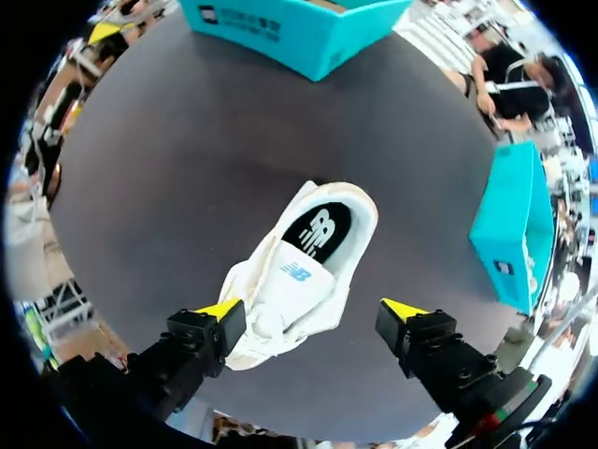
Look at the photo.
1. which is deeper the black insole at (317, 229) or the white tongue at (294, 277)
black insole
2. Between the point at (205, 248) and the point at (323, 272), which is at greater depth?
point at (205, 248)
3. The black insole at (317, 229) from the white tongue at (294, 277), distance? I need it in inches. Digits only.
2.8
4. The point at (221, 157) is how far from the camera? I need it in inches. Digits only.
9.5
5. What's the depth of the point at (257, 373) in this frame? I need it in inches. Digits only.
10.6
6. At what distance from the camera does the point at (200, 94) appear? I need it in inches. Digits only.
8.8
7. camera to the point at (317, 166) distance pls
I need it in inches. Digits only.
10.3
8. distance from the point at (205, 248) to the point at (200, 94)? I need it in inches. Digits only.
9.8
